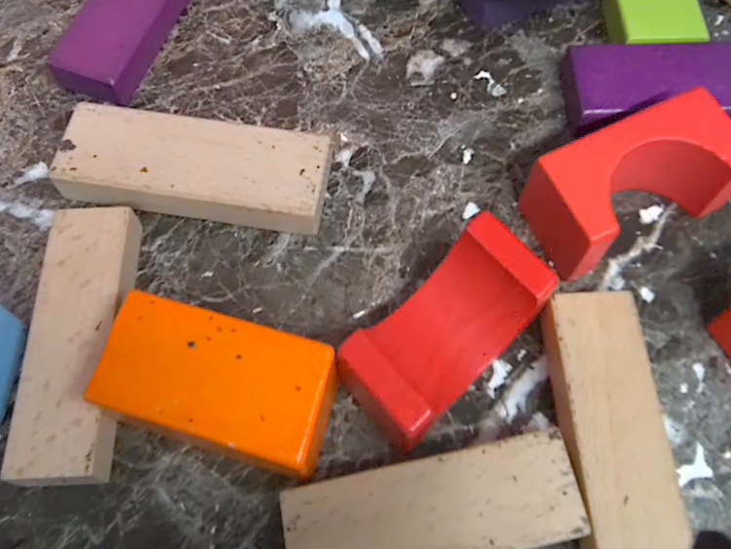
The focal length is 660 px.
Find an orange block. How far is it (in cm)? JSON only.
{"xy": [209, 378], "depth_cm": 16.6}
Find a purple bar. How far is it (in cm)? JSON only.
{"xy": [105, 54], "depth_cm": 23.5}
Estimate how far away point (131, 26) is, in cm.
24.0
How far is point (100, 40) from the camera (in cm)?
23.8
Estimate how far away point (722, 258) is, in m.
0.210
